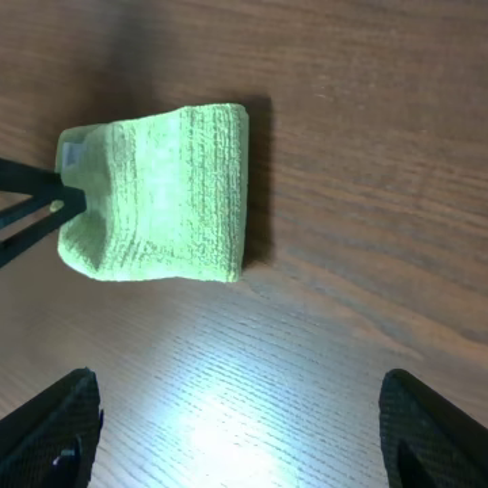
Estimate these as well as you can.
For the fingertips to be even with the cloth at (x=155, y=167), the arm must advance 9 inches.
The distance from the fingertips to the small white tag is 12 inches.
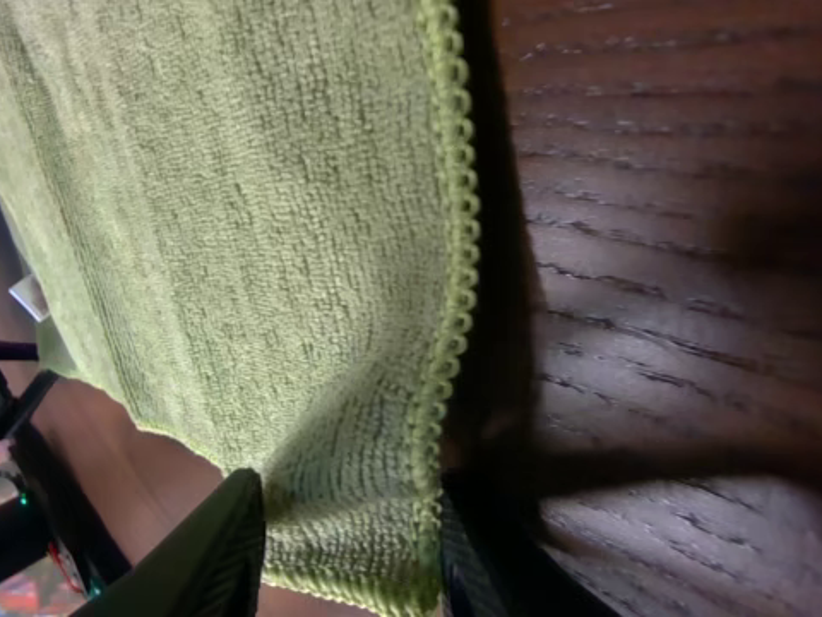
The distance from the fingertips to the cloth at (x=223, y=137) is 3 inches.
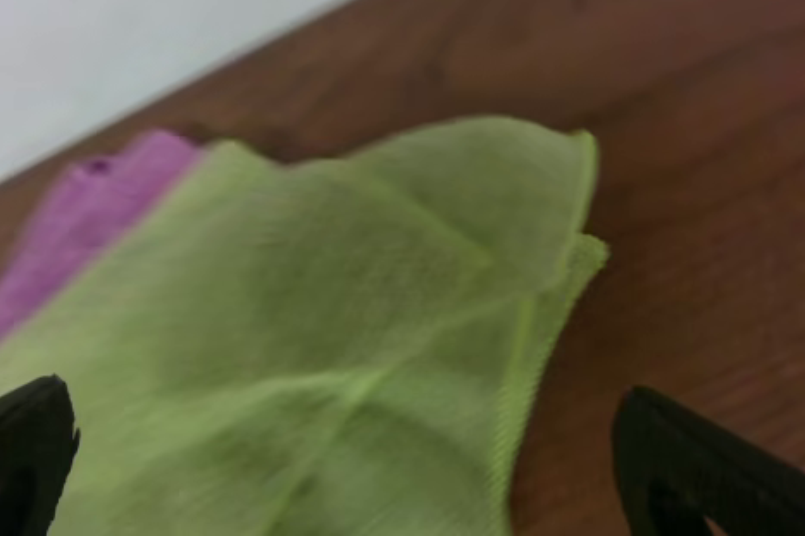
The distance from the fingertips to the purple cloth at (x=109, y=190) is 6 inches.
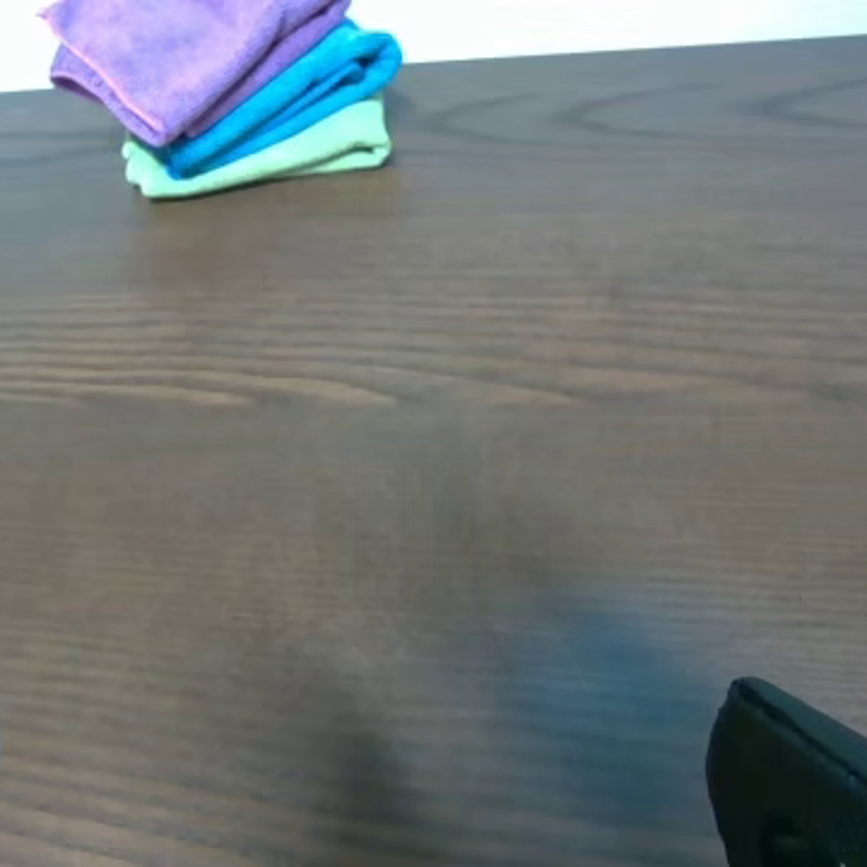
The distance from the fingertips to the blue cloth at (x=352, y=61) is 17 inches.
